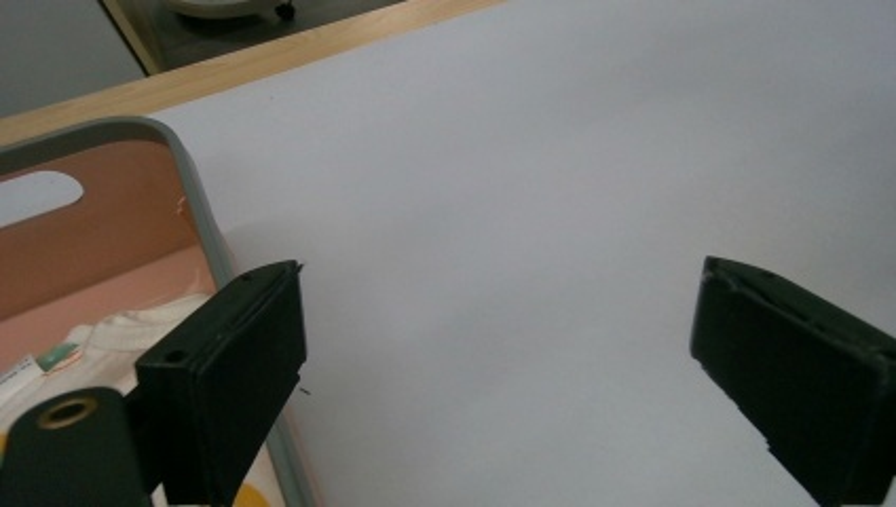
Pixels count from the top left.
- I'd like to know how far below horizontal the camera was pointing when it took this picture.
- 54 deg
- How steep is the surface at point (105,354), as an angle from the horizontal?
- 27 deg
